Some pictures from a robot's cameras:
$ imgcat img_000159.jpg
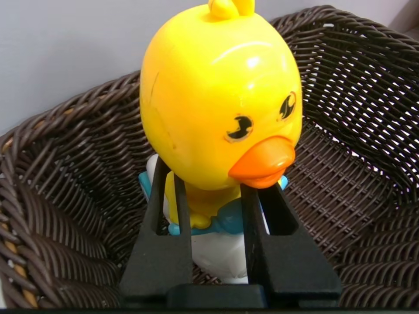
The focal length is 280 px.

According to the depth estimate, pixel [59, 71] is 15 centimetres from the camera.
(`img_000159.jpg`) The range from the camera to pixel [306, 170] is 26 centimetres.
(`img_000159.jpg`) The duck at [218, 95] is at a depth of 8 centimetres.
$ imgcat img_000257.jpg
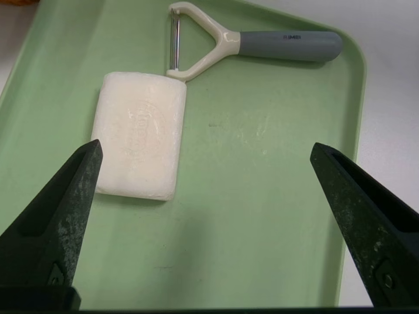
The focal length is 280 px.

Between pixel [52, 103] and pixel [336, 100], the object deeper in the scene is pixel [336, 100].
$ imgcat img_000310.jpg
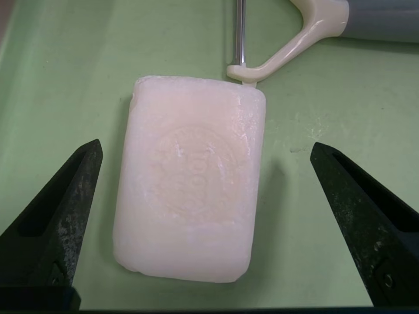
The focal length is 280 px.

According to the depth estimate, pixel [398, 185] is 16 centimetres from the camera.
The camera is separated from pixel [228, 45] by 15 centimetres.
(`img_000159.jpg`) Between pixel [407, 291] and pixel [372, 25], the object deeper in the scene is pixel [372, 25].
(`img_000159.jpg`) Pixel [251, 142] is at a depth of 10 centimetres.
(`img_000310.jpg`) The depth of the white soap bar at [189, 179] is 12 centimetres.
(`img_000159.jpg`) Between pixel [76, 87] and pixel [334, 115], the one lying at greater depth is pixel [334, 115].
